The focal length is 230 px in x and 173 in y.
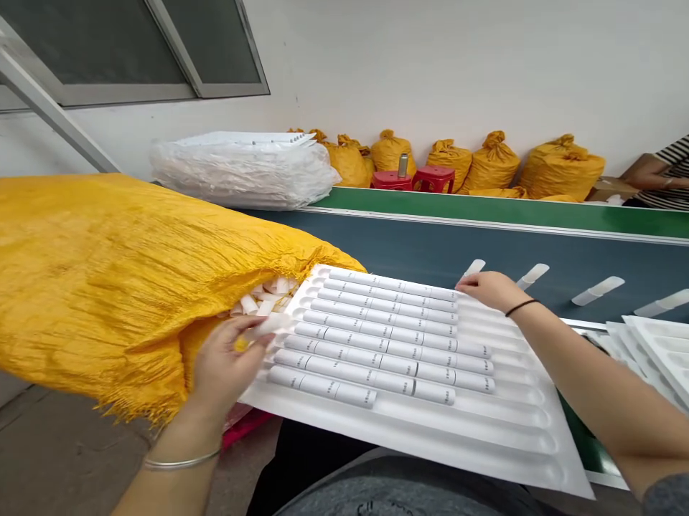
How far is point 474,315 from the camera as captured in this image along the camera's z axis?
14.96 inches

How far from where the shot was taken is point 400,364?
0.323 meters

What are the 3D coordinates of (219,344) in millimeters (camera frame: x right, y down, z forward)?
(-137, 128, 267)

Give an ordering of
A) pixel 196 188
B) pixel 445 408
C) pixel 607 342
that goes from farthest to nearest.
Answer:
pixel 196 188 → pixel 607 342 → pixel 445 408

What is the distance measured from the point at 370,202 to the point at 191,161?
0.595 m

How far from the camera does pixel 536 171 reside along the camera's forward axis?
71.00 inches

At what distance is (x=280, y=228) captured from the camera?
59.0 cm

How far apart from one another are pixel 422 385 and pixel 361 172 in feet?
6.793

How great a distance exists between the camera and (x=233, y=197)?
78.0 centimetres

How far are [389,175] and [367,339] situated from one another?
170.1cm

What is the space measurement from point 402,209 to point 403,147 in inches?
59.57

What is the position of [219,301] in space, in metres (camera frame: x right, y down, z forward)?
(-0.229, 0.109, 0.451)

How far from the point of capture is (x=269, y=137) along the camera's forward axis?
82.8 centimetres

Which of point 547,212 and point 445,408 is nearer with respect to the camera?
point 445,408

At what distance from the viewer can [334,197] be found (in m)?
0.966

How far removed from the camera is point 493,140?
178.5 cm

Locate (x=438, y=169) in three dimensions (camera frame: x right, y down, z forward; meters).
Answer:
(0.811, -1.011, 1.864)

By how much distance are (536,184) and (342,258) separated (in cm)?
226.5

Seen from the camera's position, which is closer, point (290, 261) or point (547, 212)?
point (290, 261)

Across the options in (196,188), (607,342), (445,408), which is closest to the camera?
(445,408)

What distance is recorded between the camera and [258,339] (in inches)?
12.12

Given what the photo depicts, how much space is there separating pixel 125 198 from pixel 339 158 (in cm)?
156.0
